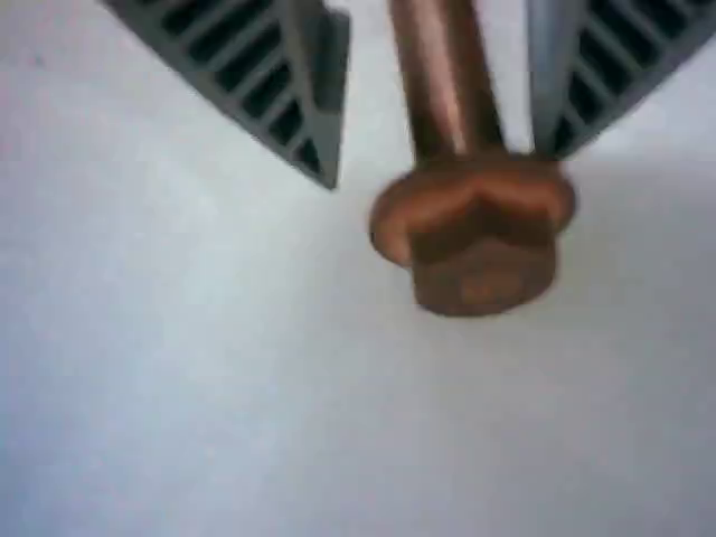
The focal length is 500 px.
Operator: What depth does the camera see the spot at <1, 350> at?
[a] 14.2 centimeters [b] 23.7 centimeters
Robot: a
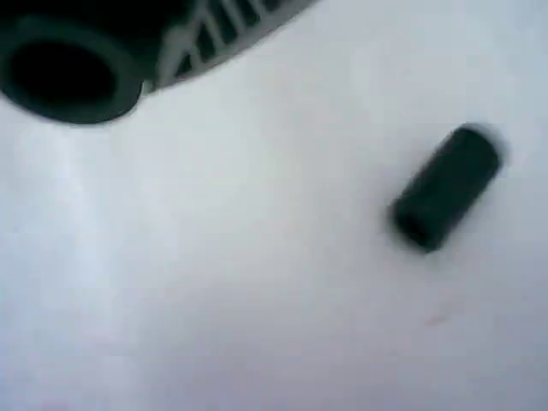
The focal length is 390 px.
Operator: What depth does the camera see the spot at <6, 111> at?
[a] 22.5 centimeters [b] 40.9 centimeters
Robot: a
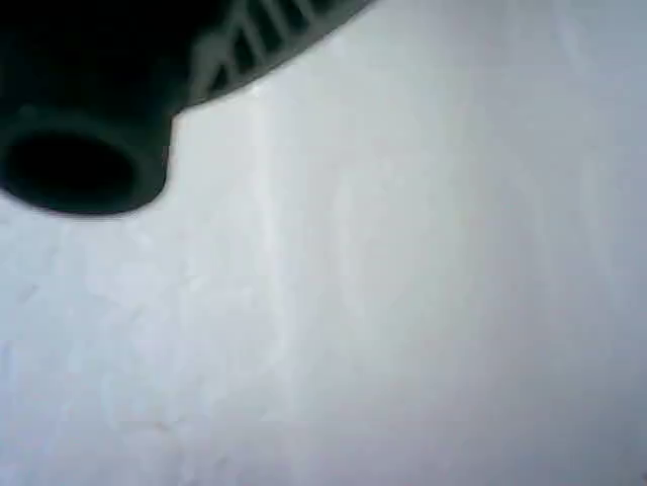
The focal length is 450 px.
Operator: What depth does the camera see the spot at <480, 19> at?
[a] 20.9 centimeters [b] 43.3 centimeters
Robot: a
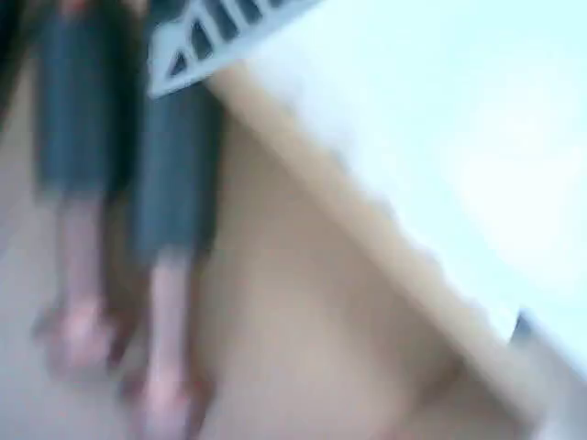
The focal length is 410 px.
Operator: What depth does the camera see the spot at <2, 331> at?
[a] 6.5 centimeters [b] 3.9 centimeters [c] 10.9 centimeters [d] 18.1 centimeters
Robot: d
